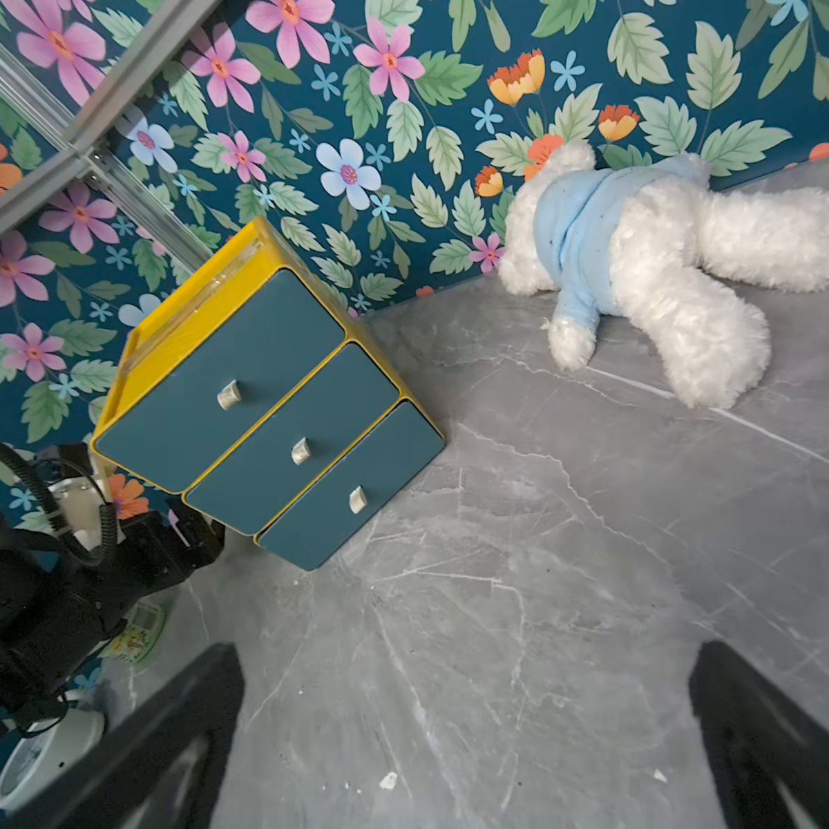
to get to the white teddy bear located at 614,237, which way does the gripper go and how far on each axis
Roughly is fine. Right 12 cm, then up 3 cm, then forward 32 cm
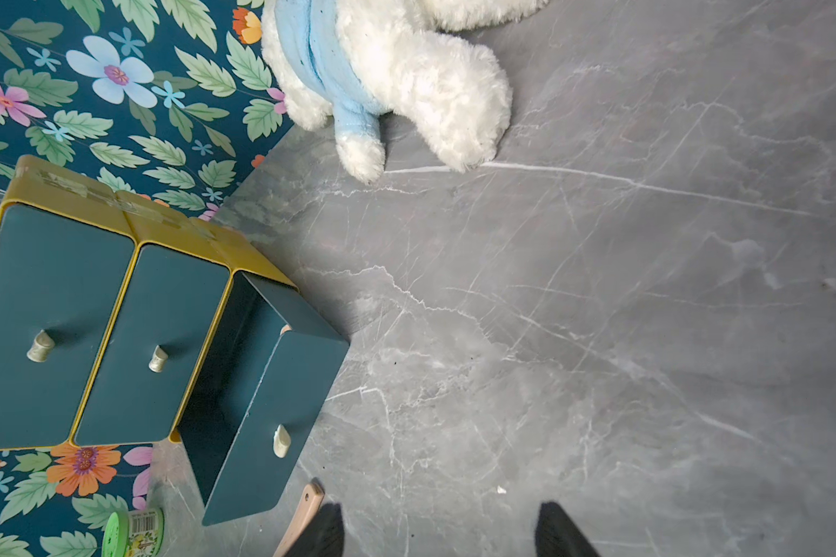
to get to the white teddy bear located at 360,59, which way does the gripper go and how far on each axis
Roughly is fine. Left 6 cm, then up 13 cm, then forward 27 cm
